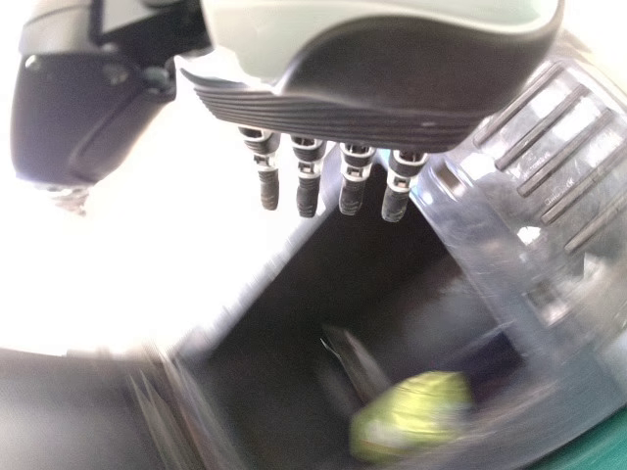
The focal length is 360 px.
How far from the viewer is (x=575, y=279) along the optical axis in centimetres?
16.8

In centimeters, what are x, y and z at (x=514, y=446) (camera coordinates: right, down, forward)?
(10.8, 13.5, 18.9)

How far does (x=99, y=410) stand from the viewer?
0.825ft

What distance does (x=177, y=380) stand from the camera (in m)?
0.342

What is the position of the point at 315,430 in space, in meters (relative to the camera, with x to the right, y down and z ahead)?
(-0.032, 0.256, 0.426)

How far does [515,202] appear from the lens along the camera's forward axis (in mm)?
183

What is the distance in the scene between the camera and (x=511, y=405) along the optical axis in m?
0.193

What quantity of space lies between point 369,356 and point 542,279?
0.427 metres

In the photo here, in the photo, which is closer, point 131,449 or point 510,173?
point 510,173

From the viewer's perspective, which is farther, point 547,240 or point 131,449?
point 131,449

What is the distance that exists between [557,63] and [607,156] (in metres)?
0.057

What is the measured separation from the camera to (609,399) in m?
0.160

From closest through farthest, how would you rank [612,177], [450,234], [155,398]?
[612,177], [450,234], [155,398]

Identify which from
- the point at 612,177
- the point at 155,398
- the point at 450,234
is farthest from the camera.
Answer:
the point at 155,398

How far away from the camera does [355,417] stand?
1.623 ft

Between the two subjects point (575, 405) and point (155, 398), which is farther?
point (155, 398)

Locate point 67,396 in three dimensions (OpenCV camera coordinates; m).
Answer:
(-0.230, 0.140, 0.237)

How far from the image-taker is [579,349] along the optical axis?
0.173m

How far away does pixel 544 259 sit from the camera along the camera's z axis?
17.9 cm

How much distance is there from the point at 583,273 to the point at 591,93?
3.69 inches

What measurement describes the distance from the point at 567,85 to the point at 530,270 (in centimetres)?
10.2

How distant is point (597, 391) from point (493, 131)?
0.523 feet

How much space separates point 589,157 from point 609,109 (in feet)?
0.095
